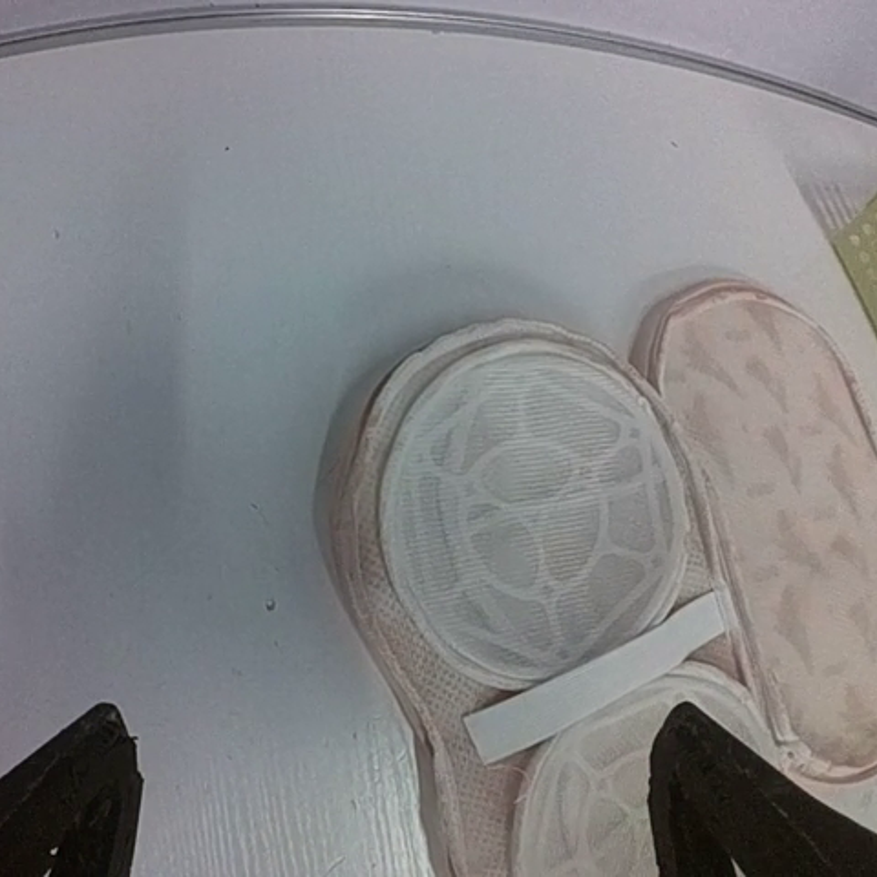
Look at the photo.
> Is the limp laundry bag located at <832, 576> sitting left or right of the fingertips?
The answer is right.
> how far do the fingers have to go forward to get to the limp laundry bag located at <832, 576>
Roughly 16.9 cm ahead of the tips.
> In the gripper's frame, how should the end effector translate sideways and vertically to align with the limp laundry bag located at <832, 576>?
Move the gripper 25.2 cm to the right and 11.7 cm down.
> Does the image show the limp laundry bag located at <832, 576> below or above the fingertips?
The limp laundry bag located at <832, 576> appears above the fingertips in the image.
